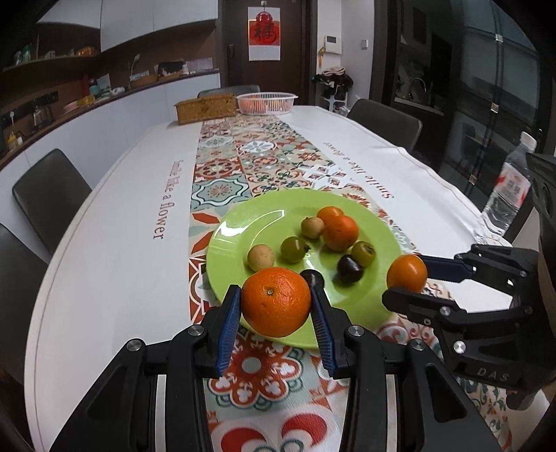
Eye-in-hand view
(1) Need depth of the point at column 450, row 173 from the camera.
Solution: about 1014 millimetres
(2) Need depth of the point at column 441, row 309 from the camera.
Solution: about 88 millimetres
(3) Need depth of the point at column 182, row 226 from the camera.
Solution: about 277 millimetres
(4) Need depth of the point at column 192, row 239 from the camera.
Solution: about 259 millimetres
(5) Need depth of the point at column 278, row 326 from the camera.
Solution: about 97 millimetres
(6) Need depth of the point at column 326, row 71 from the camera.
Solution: about 1562 millimetres
